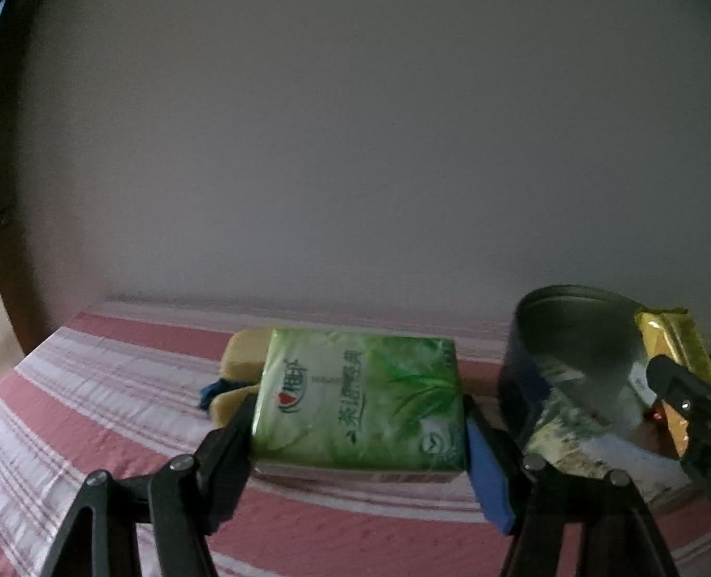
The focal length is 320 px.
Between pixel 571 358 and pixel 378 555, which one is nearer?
pixel 378 555

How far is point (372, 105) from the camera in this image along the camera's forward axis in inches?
11.49

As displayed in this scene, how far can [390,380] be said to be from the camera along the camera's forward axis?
9.9 centimetres

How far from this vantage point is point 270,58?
0.275 m

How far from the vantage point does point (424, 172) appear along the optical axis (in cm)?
31.8

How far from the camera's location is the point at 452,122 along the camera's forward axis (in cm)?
28.6

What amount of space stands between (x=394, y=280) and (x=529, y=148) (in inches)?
8.82

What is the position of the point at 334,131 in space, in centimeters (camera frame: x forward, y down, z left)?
(31.2, -17.1, 2.3)

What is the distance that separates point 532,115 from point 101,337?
60.5 centimetres

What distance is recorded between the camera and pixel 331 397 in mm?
94

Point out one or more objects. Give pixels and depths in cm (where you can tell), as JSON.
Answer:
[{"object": "yellow packet", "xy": [677, 357]}, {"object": "metal bowl", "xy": [570, 337], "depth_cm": 29.7}, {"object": "green tissue pack", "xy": [359, 399], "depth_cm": 9.4}]

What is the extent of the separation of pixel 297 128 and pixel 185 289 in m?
0.287

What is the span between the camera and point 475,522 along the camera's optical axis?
0.146 meters

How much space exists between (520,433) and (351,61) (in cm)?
38.1

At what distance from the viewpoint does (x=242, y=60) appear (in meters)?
0.278

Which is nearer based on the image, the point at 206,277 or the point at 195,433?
the point at 195,433

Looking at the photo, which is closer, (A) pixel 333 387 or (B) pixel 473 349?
(A) pixel 333 387

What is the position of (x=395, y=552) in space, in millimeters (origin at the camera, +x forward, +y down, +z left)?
(132, 149, -22)
